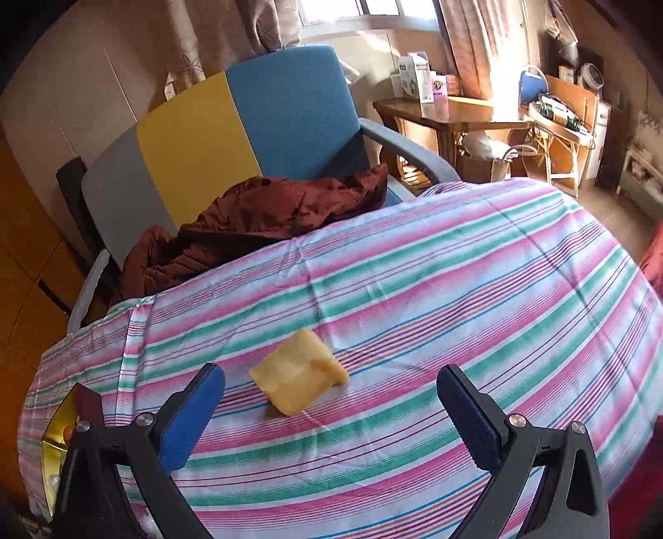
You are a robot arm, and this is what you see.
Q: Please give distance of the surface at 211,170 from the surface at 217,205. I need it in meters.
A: Looks like 0.370 meters.
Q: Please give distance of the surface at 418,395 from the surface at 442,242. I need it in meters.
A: Looks like 0.212 meters.
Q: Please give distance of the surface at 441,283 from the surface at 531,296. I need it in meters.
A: Looks like 0.123 meters.
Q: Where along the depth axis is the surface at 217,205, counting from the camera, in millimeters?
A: Estimated at 479 millimeters.
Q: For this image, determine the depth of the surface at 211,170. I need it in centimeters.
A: Somewhere near 72.3 centimeters.
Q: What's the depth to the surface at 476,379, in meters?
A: The camera is 0.208 meters from the surface at 476,379.
